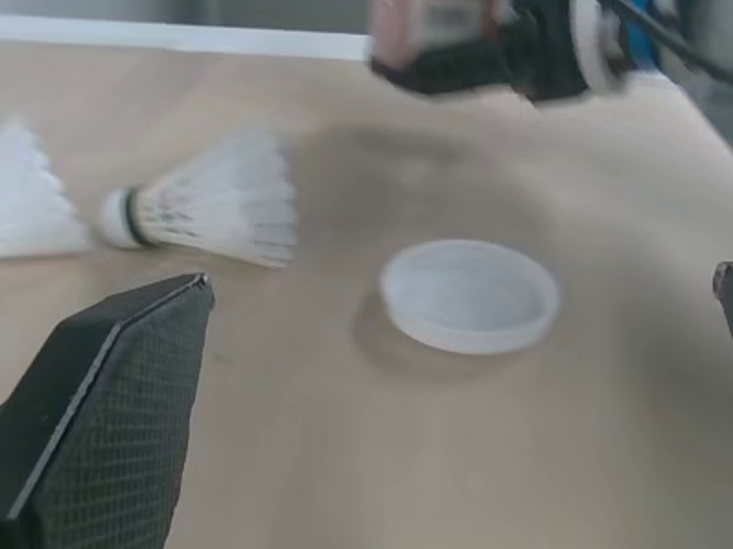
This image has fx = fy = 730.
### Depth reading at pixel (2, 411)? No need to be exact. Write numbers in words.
Six centimetres.

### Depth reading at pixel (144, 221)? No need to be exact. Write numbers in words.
Thirty centimetres.

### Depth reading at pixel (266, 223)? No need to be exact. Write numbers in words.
Thirty-one centimetres.

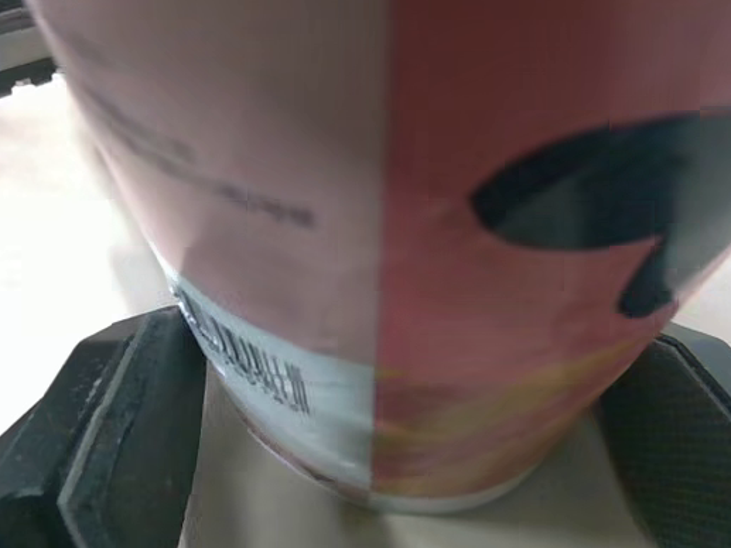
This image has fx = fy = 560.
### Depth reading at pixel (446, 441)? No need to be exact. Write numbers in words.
Six centimetres.

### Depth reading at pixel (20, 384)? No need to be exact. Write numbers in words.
Ten centimetres.

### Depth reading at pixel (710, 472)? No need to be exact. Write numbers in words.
Seven centimetres.

